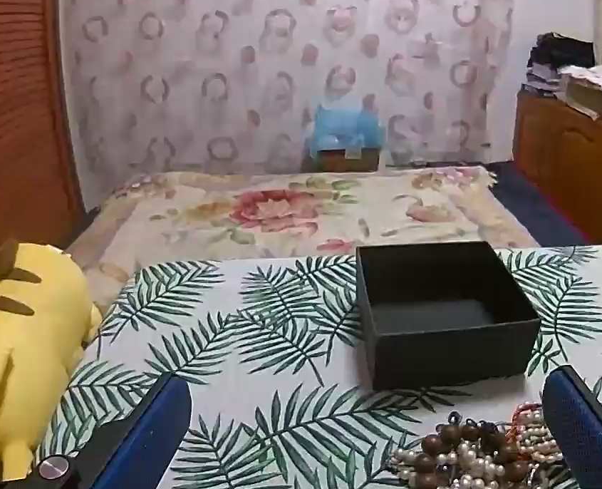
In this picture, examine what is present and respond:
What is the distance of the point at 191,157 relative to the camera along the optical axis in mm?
2236

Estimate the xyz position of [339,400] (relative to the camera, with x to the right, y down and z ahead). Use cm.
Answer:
(2.6, 11.7, 31.2)

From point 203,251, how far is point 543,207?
1.031m

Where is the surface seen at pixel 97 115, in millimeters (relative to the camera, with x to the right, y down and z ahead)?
(-1100, -676, 2090)

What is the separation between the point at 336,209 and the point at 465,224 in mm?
388

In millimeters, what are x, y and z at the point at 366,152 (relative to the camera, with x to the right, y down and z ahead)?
(312, -446, 2083)

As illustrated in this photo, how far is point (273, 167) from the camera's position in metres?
2.293

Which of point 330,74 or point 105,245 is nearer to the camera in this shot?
point 105,245

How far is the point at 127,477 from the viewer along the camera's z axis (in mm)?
77

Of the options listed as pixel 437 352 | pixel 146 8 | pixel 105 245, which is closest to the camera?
pixel 437 352

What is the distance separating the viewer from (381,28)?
2004mm

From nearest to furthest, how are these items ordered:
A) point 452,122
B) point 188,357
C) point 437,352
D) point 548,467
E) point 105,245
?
1. point 548,467
2. point 437,352
3. point 188,357
4. point 105,245
5. point 452,122

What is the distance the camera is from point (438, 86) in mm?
2111

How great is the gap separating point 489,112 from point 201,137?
1568 mm

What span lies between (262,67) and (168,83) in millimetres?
487

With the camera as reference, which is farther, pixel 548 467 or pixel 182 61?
pixel 182 61

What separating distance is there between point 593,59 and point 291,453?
238.8 cm

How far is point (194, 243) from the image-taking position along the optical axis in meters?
1.157

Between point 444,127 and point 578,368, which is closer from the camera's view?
point 578,368

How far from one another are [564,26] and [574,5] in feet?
0.506

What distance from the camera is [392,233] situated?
3.866ft

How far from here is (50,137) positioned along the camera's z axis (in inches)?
44.79

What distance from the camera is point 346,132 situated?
2.154 metres
